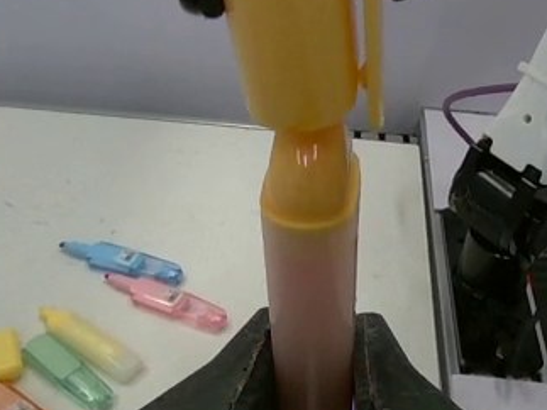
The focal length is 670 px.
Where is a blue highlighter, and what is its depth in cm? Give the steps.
Pixel: (110, 258)
Edge pixels: (61, 247), (182, 272)
Apparent span = sqrt((182 - 61)**2 + (272 - 247)**2) = 124 px
True span ~ 11.5 cm
Depth = focal length * true span / apparent span = 670 * 11.5 / 124 = 62.1 cm
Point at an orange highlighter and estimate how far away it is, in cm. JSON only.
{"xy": [2, 405], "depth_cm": 46.7}
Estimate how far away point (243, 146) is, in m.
0.743
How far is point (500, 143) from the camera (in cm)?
50.2
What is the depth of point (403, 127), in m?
0.838
